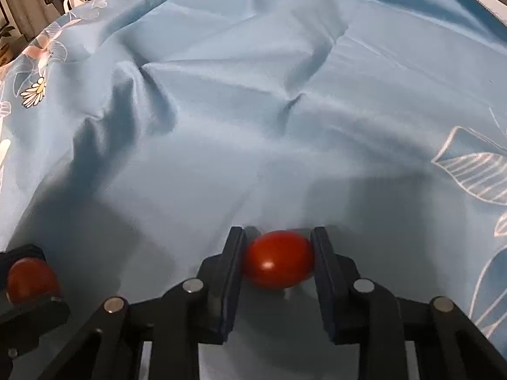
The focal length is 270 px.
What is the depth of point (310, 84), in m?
0.141
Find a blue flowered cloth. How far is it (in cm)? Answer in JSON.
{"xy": [314, 76], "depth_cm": 15.2}
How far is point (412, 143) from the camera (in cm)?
12.6
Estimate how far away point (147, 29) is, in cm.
22.8
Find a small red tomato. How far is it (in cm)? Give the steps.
Location: (280, 258)
Edge pixels: (278, 230), (278, 289)
Size in pixels = 289 − 230 = 59 px
True size ≈ 2.4 cm
Depth = focal length × true size ÷ size in pixels = 270 × 2.4 ÷ 59 = 11.0 cm
